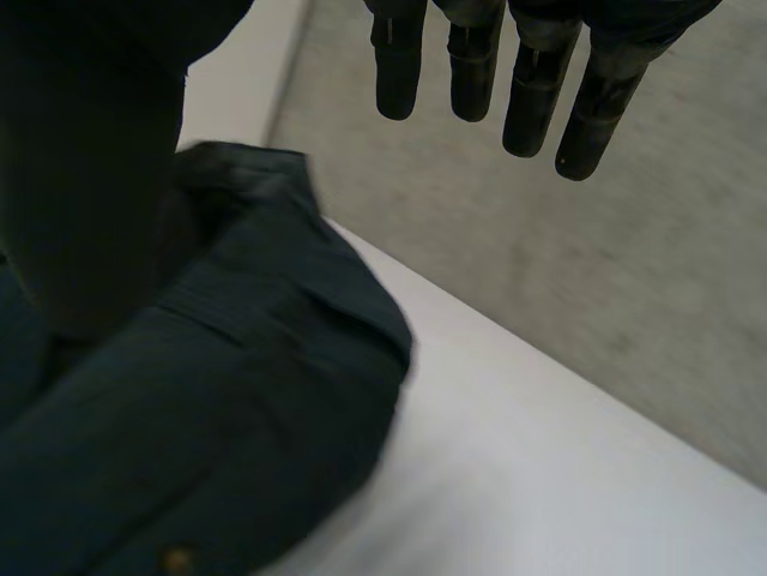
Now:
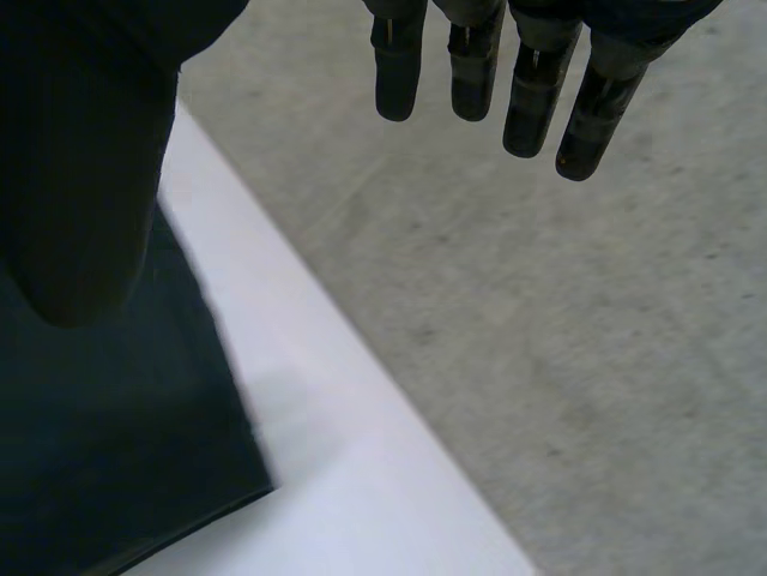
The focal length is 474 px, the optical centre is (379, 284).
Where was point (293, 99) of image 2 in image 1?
[431, 190]
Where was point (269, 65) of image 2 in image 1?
[403, 172]
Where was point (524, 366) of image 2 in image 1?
[735, 340]
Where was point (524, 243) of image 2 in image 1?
[686, 230]
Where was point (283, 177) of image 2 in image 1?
[444, 253]
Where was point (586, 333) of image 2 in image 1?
out of view
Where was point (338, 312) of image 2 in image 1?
[534, 348]
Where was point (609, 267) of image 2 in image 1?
out of view
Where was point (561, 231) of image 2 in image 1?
[719, 207]
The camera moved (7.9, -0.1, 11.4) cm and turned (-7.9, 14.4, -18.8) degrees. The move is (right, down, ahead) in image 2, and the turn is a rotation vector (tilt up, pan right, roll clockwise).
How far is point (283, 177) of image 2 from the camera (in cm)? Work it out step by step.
Same point in image 1: (444, 253)
Lens distortion: small
Without the rotation = (444, 253) rotated by (7.9, -14.4, 18.8) degrees = (344, 191)
Parallax in x = 344 - 283 = 61 px
Pixels from centre = 344 - 379 = -35 px
Depth = (focal length * move right - pixels from centre * move ahead) / parallax = (474 * 7.9 - (-35) * 11.4) / 61 = (3744.6 - (-399)) / 61 = 4143.6 / 61 = 67.9 cm
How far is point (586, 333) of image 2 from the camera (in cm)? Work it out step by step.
Same point in image 1: out of view, so can't triangulate
Depth ~ 53.2 cm
